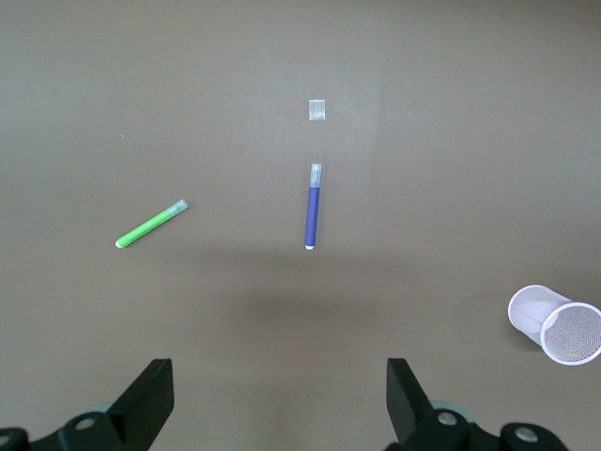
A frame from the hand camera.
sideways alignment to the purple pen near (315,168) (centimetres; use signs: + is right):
+2.9
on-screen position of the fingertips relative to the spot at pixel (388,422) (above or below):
above
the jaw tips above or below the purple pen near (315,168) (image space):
below
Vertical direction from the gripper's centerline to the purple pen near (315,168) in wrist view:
up
